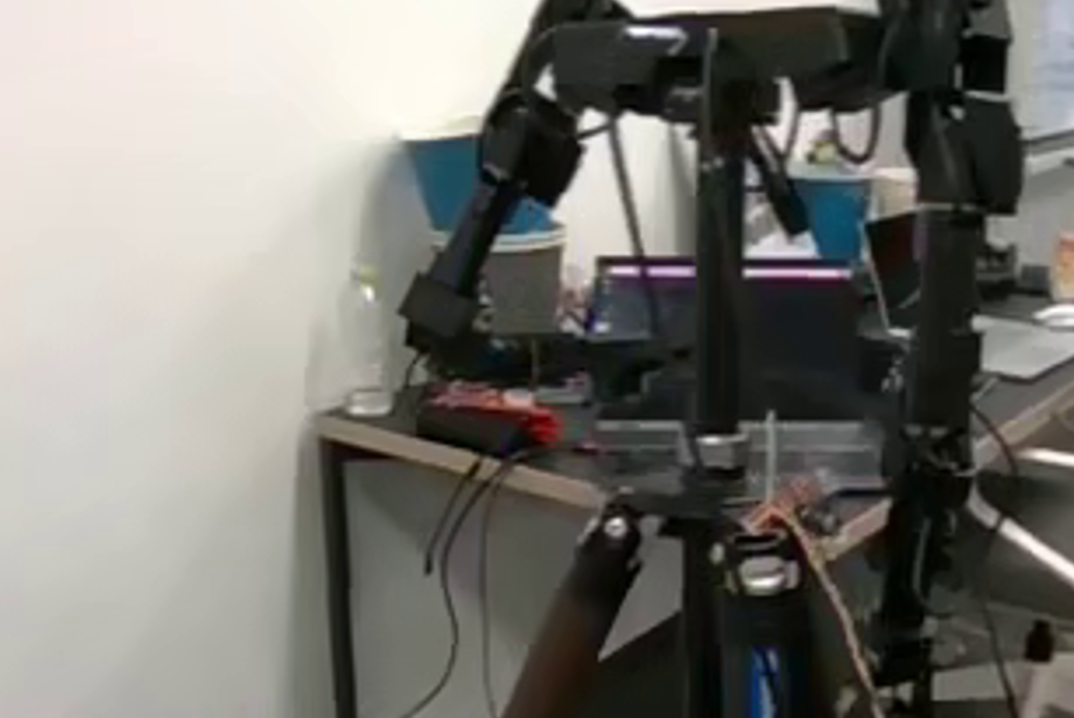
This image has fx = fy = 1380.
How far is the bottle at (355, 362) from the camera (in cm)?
193.0
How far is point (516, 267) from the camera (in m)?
1.90
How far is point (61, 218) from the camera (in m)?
1.56
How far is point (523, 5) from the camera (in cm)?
210.7
